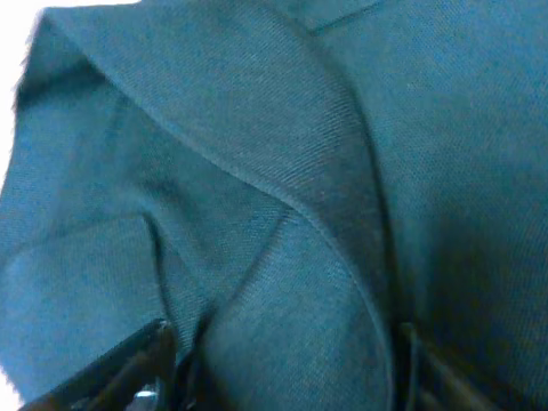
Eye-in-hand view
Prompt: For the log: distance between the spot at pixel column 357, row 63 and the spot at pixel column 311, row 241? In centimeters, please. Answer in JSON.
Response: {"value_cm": 6.7}

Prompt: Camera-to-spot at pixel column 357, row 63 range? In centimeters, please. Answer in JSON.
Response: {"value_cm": 12.9}

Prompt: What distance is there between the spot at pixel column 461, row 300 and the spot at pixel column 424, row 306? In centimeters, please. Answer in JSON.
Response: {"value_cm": 1.0}

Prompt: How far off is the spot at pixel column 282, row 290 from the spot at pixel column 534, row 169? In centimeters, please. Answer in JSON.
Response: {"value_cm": 7.8}

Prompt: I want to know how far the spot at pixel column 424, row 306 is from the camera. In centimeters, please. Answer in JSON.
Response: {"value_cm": 10.0}

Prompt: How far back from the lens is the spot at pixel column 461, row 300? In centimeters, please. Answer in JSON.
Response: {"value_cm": 9.6}

